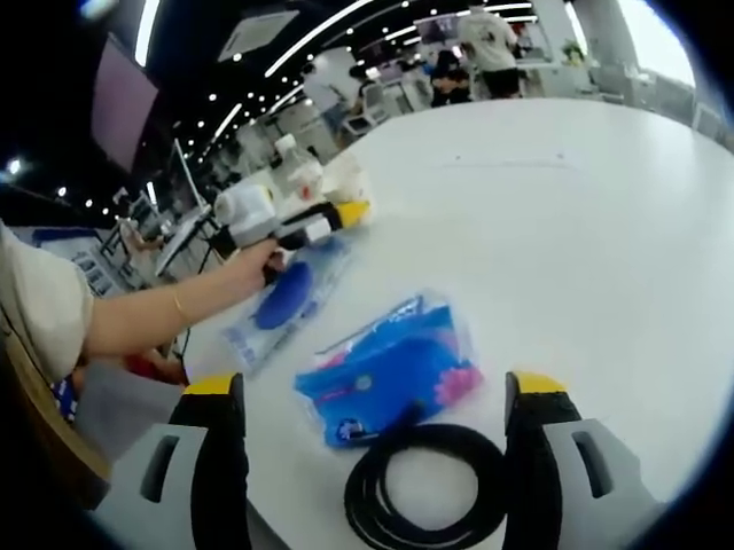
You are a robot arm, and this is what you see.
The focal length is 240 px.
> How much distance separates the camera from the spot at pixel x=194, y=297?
about 24 centimeters
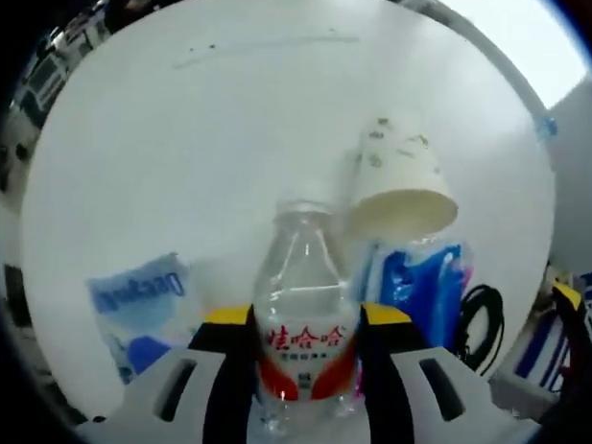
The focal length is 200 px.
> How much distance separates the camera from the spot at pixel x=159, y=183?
about 13 centimeters
